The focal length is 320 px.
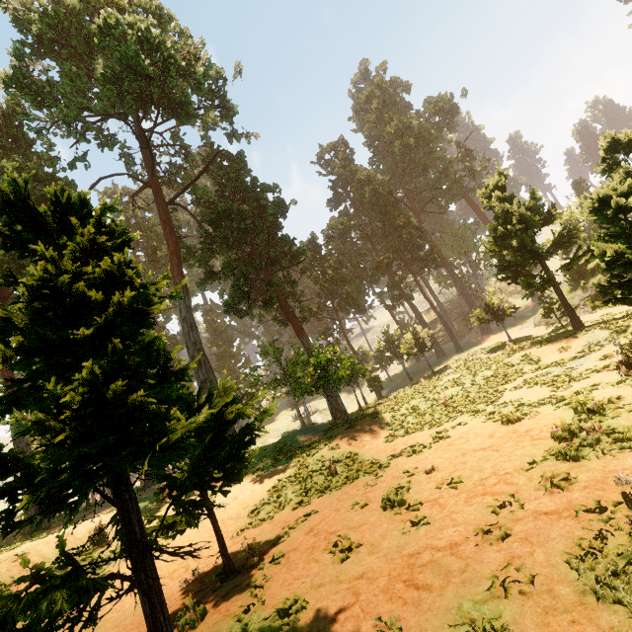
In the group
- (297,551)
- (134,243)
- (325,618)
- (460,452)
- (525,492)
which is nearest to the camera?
(325,618)

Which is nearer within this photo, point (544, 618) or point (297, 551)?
point (544, 618)

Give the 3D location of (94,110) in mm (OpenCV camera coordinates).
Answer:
(-18569, -17246, 26469)

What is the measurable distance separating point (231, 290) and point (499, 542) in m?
32.6

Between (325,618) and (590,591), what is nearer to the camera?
(590,591)

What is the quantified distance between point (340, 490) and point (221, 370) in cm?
4560

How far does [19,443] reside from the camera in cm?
2123

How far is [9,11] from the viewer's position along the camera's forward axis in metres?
26.0

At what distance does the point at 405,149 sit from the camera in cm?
4394

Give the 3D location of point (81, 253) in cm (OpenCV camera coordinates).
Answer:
(-307, -82, 414)

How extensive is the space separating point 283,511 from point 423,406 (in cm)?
1037

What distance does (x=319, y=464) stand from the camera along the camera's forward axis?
1489cm

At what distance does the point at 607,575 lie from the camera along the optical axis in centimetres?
417

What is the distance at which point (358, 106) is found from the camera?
5181 cm

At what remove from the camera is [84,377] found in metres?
3.14

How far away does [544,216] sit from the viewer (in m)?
20.4

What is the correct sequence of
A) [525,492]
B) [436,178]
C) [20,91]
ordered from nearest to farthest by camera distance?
[525,492] < [20,91] < [436,178]

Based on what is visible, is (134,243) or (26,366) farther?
(134,243)

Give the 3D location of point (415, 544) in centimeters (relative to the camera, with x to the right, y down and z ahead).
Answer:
(211, 486, 672)

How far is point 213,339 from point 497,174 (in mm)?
48805

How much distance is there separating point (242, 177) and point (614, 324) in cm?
3203

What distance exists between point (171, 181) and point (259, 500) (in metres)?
38.4

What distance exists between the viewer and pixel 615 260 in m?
9.92
